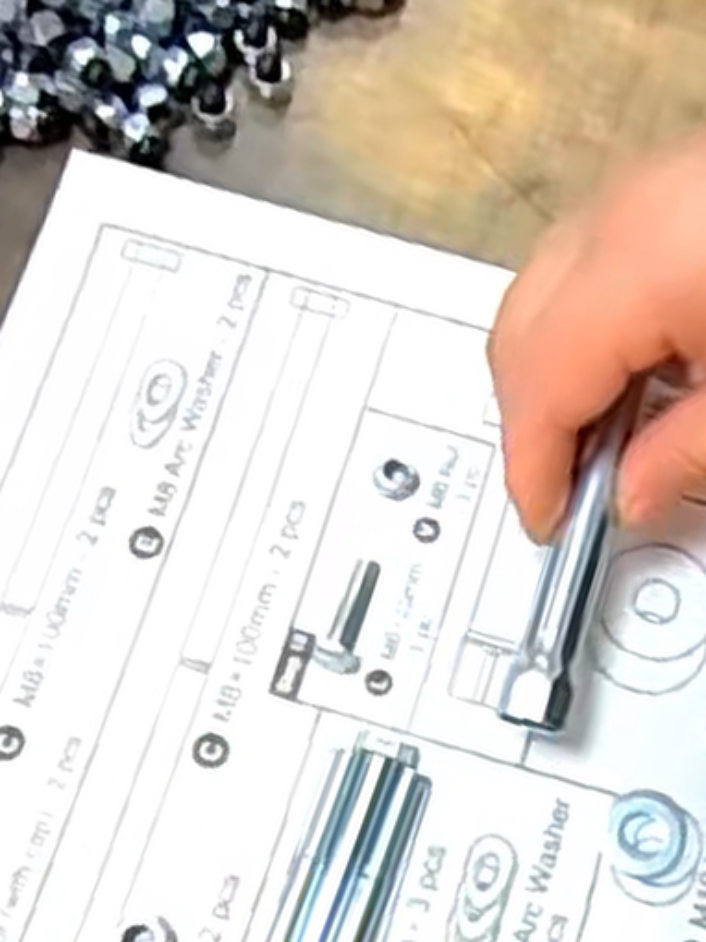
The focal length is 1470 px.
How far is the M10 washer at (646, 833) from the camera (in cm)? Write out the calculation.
Edge pixels: (651, 792), (651, 885)
True size ≈ 2.2 cm
Size in the image = 885 − 792 = 93 px
Distance = focal length × true size / size in the image = 1470 × 2.2 / 93 = 34.8 cm
